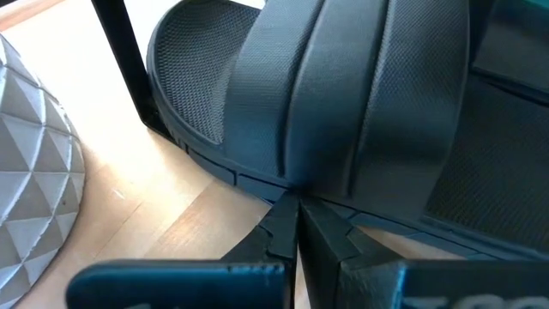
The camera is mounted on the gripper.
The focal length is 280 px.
Work out whether the spot at pixel (383, 234) or the grey faceted pot at (35, 172) is the more distant one.
the spot at pixel (383, 234)
Estimate depth: the spot at pixel (360, 98).
about 81 mm
Distance of the spot at pixel (355, 65) from the lens?
about 82 mm
